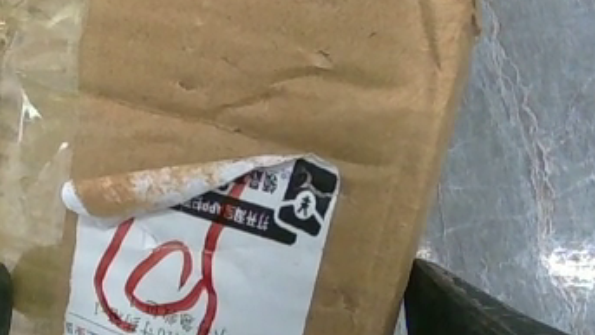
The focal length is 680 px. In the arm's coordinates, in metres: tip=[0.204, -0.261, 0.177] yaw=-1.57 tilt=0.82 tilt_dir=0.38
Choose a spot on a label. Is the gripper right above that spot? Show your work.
Label: at (191, 294)
Spot straight below the gripper: (207, 277)
Gap right in the picture ~ 0.005 m (as if seen from straight overhead; perspective puts the point's pixel left of the landing spot)
Gap up in the picture ~ 0.002 m
Picture right, in the arm's axes = (cos(yaw), sin(yaw)) = (cos(-1.57), sin(-1.57)) = (0.001, -1.000)
Picture up, in the arm's axes = (-sin(yaw), cos(yaw)) = (1.000, 0.001)
Move = gap right * picture right + gap up * picture up = 0.005 * (0.001, -1.000) + 0.002 * (1.000, 0.001) = (0.002, -0.005) m
New position = tip + move = (0.204, -0.261) + (0.002, -0.005) = (0.206, -0.266) m
Distance to move = sqrt(0.002**2 + (-0.005)**2) = 0.005 m
Lined up (within 0.02 m)? 0.005 < 0.02, so yes
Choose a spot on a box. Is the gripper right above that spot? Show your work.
Box: at (214, 37)
Spot straight below the gripper: (207, 277)
Gap right in the picture ~ 0.010 m
Gap up in the picture ~ 0.049 m
Picture right, in the arm's axes = (cos(yaw), sin(yaw)) = (cos(-1.57), sin(-1.57)) = (0.001, -1.000)
Picture up, in the arm's axes = (-sin(yaw), cos(yaw)) = (1.000, 0.001)
Move = gap right * picture right + gap up * picture up = 0.010 * (0.001, -1.000) + 0.049 * (1.000, 0.001) = (0.049, -0.010) m
New position = tip + move = (0.204, -0.261) + (0.049, -0.010) = (0.253, -0.271) m
Distance to move = sqrt(0.049**2 + (-0.010)**2) = 0.050 m
Lined up (within 0.02 m)? 0.050 >= 0.02, so no
